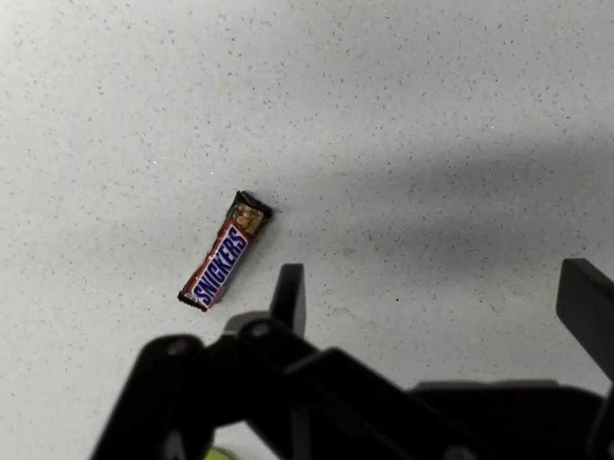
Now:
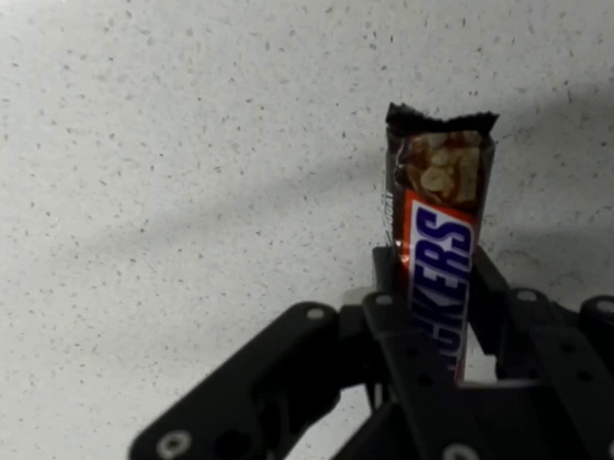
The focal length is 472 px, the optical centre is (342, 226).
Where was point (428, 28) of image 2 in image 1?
[304, 197]
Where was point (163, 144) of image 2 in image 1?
[153, 233]
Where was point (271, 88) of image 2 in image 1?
[220, 213]
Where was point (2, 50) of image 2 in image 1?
[67, 173]
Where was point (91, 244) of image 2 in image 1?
[95, 283]
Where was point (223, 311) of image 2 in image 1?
[172, 329]
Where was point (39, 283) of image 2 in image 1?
[53, 303]
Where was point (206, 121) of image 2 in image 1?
[181, 224]
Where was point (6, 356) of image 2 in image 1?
[14, 348]
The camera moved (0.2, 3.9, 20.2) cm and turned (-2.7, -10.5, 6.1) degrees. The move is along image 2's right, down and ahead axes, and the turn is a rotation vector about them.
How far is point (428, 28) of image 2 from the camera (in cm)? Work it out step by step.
Match in image 1: (304, 197)
Lens distortion: small
Without the rotation = (304, 197) rotated by (2.7, 10.5, -6.1) degrees = (387, 174)
Disparity in y = 174 - 28 = 146 px
Pixels from centre = 174 - 226 = -52 px
Depth = (focal length * move down - pixels from centre * move ahead) / disparity = (472 * 3.9 - (-52) * 20.2) / 146 = (1840.8 - (-1050.4)) / 146 = 2891.2 / 146 = 19.8 cm
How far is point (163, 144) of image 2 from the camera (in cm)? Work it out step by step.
Match in image 1: (153, 233)
Lens distortion: small
Without the rotation = (153, 233) rotated by (2.7, 10.5, -6.1) degrees = (248, 225)
Disparity in x = 248 - 163 = 85 px
Pixels from centre = 248 - 342 = -94 px
Depth = (focal length * move right - pixels from centre * move ahead) / disparity = (472 * 0.2 - (-94) * 20.2) / 85 = (94.4 - (-1898.8)) / 85 = 1993.2 / 85 = 23.4 cm
